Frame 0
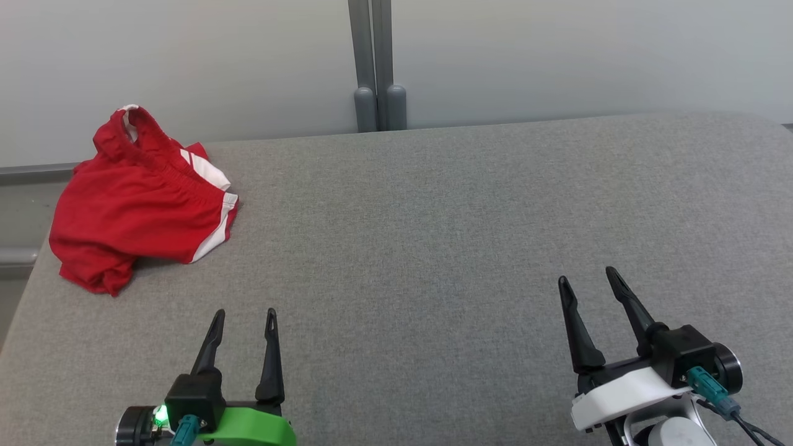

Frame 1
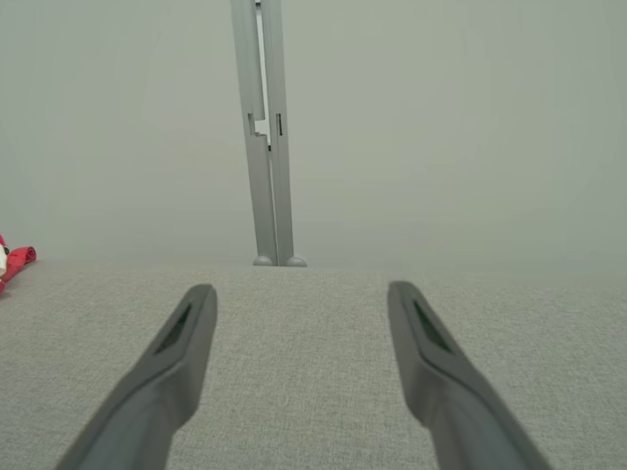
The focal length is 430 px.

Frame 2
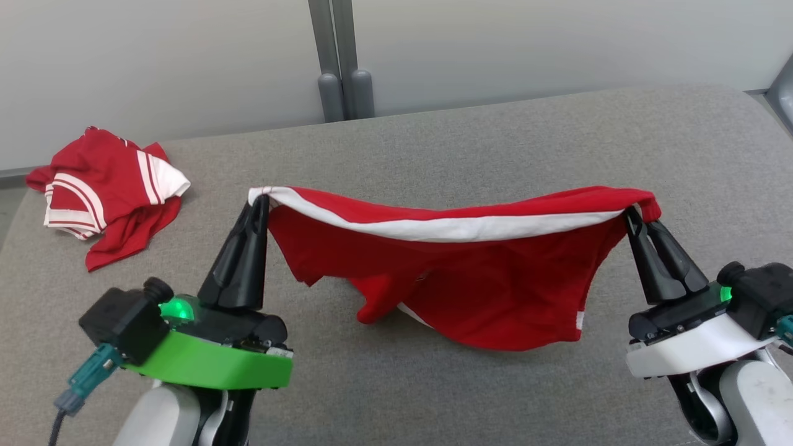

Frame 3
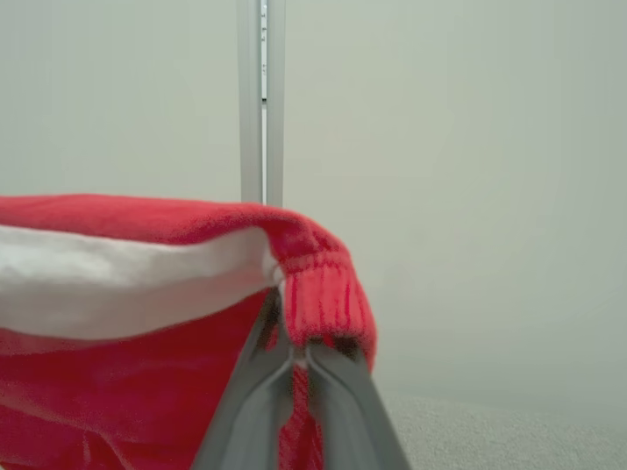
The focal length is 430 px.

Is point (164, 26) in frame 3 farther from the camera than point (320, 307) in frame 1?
yes
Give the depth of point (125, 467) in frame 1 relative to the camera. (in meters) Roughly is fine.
0.06
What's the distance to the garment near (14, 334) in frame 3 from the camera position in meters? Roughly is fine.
0.12
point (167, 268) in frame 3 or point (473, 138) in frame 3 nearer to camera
point (167, 268) in frame 3
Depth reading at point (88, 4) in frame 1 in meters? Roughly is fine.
0.71
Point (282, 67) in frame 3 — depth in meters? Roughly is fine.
0.72
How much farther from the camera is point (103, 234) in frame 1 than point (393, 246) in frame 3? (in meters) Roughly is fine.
0.13
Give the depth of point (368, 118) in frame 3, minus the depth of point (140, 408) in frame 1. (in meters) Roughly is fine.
0.64
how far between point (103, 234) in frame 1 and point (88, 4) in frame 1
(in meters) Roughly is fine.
0.42
